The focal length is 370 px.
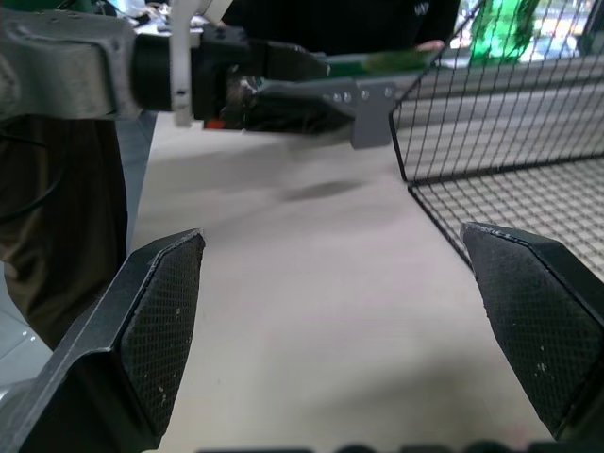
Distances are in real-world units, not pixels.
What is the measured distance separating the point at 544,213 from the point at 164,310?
1.013 feet

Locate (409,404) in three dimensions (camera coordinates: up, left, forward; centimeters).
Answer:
(-8.2, -5.2, 17.0)

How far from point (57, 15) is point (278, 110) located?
0.144 meters

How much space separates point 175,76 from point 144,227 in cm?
12.8

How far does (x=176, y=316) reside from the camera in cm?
7.9

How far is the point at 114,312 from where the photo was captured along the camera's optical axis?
0.205 ft

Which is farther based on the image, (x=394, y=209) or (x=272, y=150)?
(x=272, y=150)

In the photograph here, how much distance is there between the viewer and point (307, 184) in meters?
0.333

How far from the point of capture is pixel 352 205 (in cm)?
30.4

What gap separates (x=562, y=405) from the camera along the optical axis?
0.067 metres

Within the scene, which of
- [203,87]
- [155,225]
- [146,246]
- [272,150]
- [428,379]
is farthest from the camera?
[272,150]

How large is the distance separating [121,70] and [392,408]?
0.777 feet

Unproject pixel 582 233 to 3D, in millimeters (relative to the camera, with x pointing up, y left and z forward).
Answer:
(-6, -208, 267)

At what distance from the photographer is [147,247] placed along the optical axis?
8.0cm

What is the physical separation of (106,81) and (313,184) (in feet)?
0.585

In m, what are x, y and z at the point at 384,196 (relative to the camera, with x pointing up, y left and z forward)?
(0.025, -0.074, 0.313)

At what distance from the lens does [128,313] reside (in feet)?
0.205

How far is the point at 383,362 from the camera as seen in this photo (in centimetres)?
18.9

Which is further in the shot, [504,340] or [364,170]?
[364,170]

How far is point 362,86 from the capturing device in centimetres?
34.1

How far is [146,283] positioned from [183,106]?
7.52 inches

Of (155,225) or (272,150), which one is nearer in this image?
(155,225)

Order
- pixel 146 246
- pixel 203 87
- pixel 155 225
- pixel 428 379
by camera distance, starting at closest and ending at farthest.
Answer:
1. pixel 146 246
2. pixel 428 379
3. pixel 203 87
4. pixel 155 225
